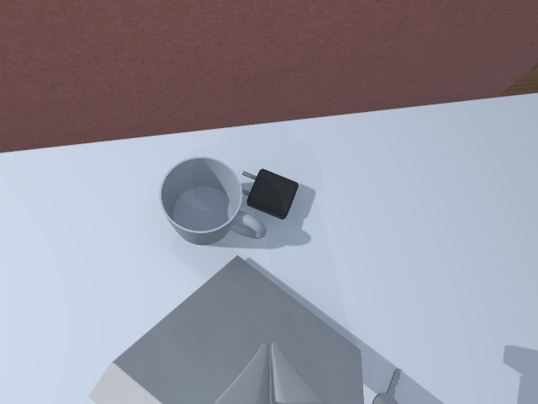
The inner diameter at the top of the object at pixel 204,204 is 7 centimeters.
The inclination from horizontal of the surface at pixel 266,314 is 58 deg.
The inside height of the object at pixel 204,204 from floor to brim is 6 centimeters.
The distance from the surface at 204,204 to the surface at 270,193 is 7 centimeters.
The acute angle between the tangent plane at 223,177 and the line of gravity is 4 deg.
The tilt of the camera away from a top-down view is 21 deg.
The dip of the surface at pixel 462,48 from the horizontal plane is 90 deg.
